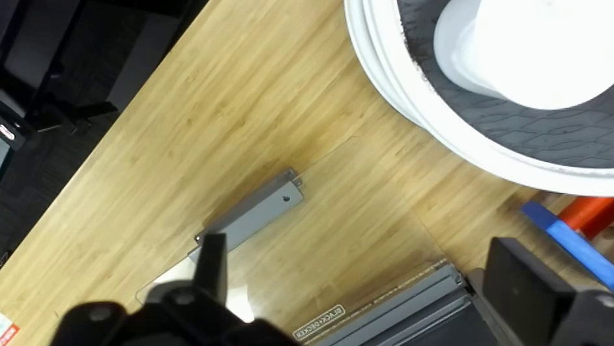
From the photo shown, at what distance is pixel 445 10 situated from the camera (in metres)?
0.29

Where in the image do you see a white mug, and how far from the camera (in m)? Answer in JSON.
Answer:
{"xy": [561, 31], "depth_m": 0.225}

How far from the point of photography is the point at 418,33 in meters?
0.30

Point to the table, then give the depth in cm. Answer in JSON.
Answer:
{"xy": [296, 87], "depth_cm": 48.4}

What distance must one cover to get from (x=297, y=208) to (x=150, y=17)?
0.74 meters

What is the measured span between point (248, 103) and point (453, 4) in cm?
25.6

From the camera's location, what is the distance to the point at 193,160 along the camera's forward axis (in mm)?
505

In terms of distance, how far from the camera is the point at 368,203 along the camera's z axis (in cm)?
51.3

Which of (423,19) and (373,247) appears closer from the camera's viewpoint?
(423,19)

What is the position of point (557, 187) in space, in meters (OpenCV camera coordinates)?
(0.162, 0.010, 0.324)

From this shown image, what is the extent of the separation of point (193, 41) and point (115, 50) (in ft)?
2.52

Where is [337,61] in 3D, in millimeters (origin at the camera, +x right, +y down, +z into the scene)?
(30, -109, 477)

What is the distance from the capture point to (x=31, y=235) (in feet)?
1.73

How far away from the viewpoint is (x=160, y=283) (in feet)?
1.74

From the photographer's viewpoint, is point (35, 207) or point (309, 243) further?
point (35, 207)

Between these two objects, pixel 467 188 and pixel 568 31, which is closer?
pixel 568 31

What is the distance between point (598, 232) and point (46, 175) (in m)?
1.30

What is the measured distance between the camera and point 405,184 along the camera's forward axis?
507mm

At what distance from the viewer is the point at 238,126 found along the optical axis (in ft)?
1.62
